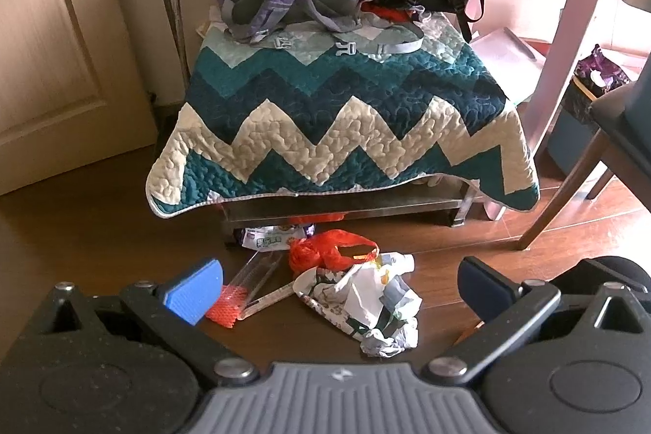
[request] Could you estimate how far the zigzag quilt located at 300,117 is from the camera in millimeters?
[reply] About 578 millimeters
[request] The red plastic bag located at 319,249 — how long is it in millimeters?
[reply] About 195 millimeters
